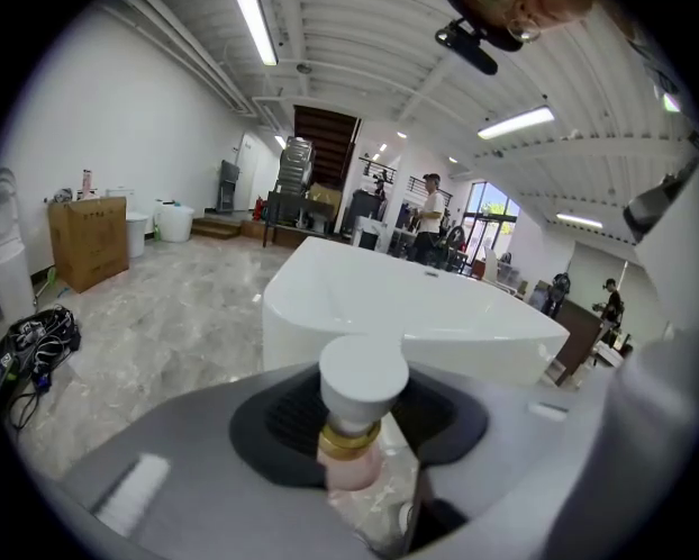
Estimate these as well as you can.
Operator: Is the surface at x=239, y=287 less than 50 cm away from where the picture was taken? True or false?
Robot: False
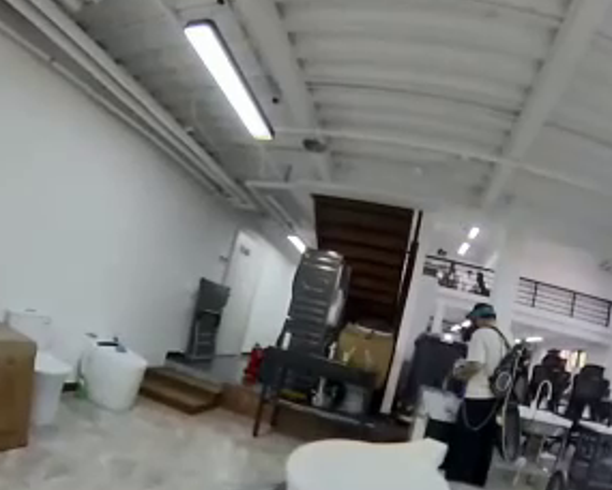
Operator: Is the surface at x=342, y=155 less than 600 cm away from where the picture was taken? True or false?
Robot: True
